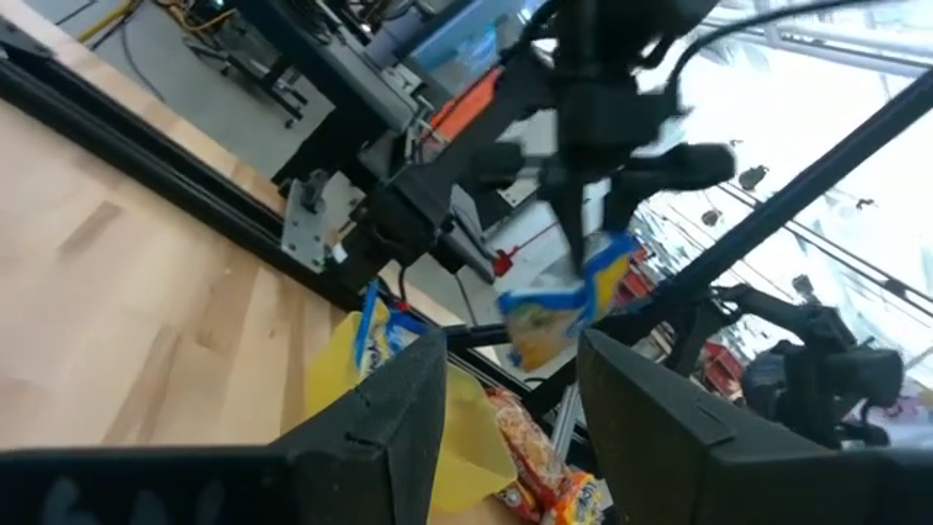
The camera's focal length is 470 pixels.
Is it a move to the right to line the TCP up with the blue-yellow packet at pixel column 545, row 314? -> Yes
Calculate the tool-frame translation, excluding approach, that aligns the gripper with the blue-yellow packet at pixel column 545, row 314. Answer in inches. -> right 1.7 and down 3.7
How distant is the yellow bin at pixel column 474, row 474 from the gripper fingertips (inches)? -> 12.9
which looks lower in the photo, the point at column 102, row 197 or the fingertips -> The fingertips
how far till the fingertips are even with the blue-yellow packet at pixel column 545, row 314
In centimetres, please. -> 21.5
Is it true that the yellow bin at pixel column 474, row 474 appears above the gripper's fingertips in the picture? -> No
